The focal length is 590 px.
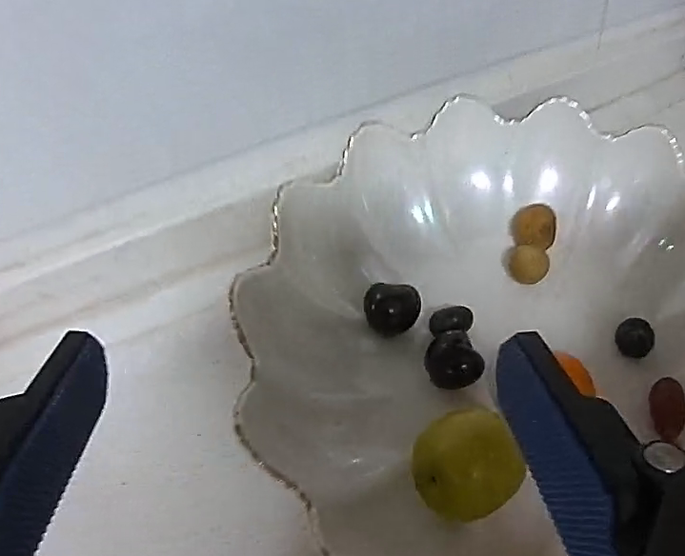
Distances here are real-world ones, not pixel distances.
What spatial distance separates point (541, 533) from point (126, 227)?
0.876 feet

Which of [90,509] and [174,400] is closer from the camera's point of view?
[90,509]

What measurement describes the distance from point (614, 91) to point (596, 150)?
14.9 centimetres

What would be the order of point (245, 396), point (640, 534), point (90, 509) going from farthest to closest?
point (90, 509), point (245, 396), point (640, 534)

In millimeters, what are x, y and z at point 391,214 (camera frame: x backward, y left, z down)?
(-320, -27, -34)

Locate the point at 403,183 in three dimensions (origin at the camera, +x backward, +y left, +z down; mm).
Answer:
(-321, -34, -52)

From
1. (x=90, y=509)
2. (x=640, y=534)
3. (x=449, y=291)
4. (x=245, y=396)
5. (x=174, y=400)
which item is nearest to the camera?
(x=640, y=534)

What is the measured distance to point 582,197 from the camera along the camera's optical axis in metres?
0.326

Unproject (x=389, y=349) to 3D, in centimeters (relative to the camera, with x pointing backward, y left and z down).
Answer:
(-29.9, -2.4, 3.7)

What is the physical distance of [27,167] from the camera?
26.5cm

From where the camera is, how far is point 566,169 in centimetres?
32.6

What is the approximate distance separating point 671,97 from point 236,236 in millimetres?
381

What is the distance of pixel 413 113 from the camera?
357mm

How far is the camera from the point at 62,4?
21.5 centimetres

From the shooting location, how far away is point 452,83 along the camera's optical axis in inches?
14.09

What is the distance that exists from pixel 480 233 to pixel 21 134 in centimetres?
25.6

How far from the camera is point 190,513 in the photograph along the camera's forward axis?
0.851 feet

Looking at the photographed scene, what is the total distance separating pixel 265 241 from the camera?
35.7cm

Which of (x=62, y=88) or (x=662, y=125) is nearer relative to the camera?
(x=62, y=88)

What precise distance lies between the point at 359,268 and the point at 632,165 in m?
0.171

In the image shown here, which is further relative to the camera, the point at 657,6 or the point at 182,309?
the point at 657,6

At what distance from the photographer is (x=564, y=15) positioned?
1.183 feet

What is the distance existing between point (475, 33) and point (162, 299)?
25.3cm
